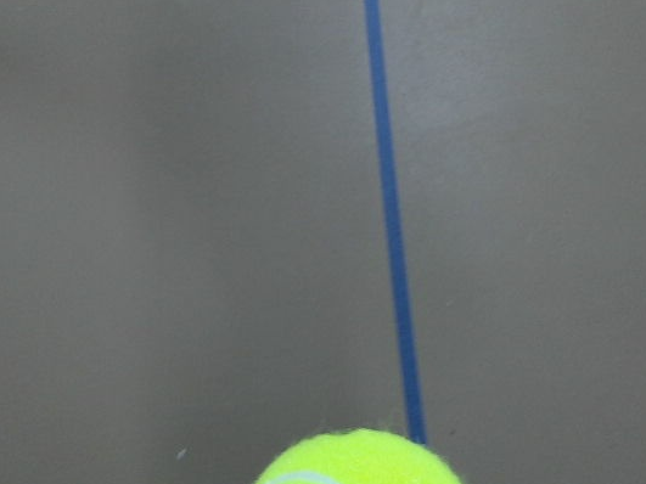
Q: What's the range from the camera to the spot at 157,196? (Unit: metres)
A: 0.391 m
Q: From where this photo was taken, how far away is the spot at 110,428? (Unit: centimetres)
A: 36.6 cm
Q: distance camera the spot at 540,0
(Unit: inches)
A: 15.4 in
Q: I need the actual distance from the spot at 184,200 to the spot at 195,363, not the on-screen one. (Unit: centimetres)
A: 11.2 cm
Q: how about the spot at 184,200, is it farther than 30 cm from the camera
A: yes
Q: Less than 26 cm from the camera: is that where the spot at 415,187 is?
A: no
